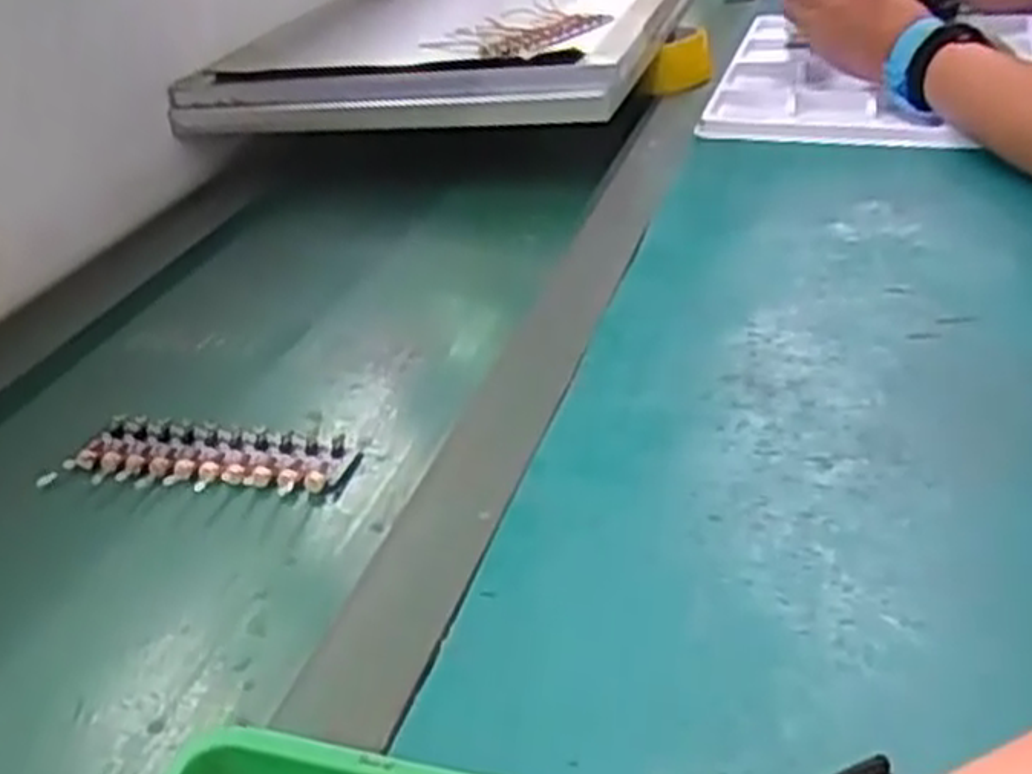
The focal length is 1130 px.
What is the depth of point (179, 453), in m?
0.623
